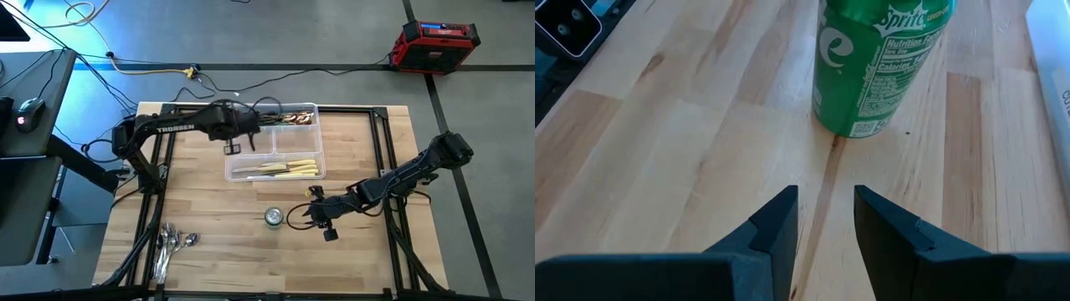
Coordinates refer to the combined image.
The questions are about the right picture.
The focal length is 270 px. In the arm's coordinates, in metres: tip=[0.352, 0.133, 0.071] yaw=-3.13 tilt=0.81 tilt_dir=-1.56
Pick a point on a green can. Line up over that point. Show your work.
Green can: at (877, 67)
Spot straight below the gripper: (817, 231)
Gap right in the image ≈ 0.028 m
Gap up in the image ≈ 0.066 m
Image right, in the arm's axes = (cos(yaw), sin(yaw)) = (cos(-3.13), sin(-3.13)) = (-1.000, -0.012)
Image up, in the arm's axes = (-sin(yaw), cos(yaw)) = (0.012, -1.000)
Move = gap right * image right + gap up * image up = 0.028 * (-1.000, -0.012) + 0.066 * (0.012, -1.000) = (-0.027, -0.066) m
Goal = tip + move = (0.352, 0.133) + (-0.027, -0.066) = (0.325, 0.067) m
Distance to move = sqrt((-0.027)^2 + (-0.066)^2) = 0.071 m
Already lined up (within 0.02 m)? 0.071 >= 0.02, so no
